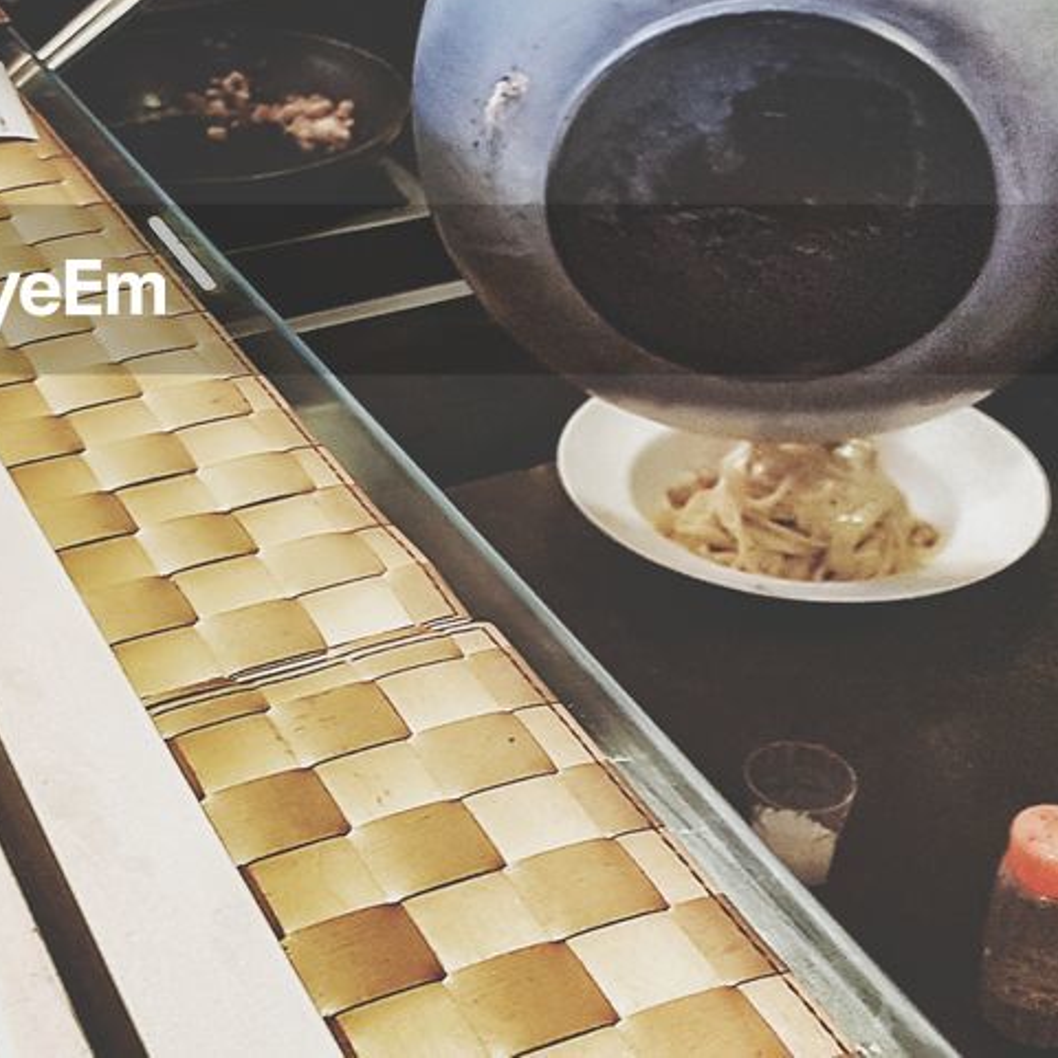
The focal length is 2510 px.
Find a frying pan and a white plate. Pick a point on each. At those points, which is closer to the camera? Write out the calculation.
Frying pan: pixel (273, 73), depth ≈ 186.4 cm
White plate: pixel (916, 456), depth ≈ 143.8 cm
Comparison: 143.8 < 186.4
Answer: white plate
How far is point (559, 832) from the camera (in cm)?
90.2
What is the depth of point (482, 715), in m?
0.946
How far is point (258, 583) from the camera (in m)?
1.004
